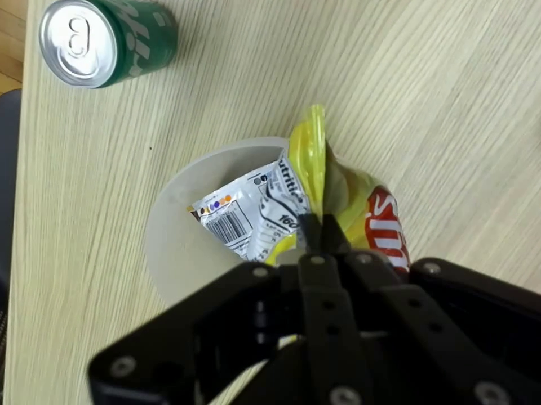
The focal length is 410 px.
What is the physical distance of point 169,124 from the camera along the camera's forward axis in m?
0.371

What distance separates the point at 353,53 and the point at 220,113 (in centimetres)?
12.0

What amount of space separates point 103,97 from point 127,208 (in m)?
0.112

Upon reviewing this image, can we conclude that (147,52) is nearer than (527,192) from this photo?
Yes

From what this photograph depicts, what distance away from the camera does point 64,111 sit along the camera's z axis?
38.1cm

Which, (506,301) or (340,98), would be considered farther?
(340,98)

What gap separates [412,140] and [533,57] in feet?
0.316

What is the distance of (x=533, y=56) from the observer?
307 millimetres

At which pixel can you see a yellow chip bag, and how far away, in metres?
(357,202), 0.183 metres

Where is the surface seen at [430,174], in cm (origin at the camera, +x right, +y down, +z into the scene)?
(13.2, -2.4, 35.3)

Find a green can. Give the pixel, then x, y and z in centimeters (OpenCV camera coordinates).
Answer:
(126,45), at (-8.9, -9.7, 24.9)

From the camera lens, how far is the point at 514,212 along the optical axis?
0.355m

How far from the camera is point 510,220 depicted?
359mm

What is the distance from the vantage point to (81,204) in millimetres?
422

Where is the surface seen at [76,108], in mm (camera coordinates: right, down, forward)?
(-183, -89, 379)

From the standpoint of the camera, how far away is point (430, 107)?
0.331m

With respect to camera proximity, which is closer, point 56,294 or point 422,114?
point 422,114

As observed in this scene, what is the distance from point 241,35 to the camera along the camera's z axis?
33.1 cm

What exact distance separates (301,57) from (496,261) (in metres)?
0.244
